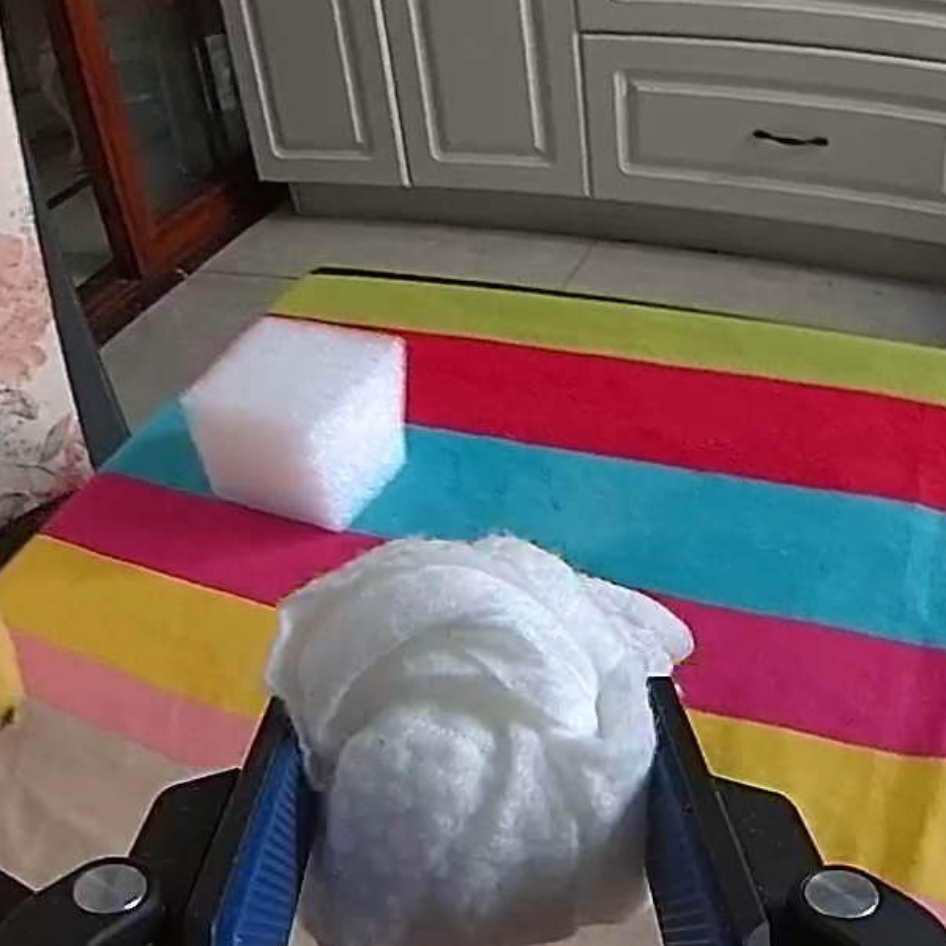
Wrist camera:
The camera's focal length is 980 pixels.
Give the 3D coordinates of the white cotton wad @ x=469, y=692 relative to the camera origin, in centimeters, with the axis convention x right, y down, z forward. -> (0.0, 2.4, 10.2)
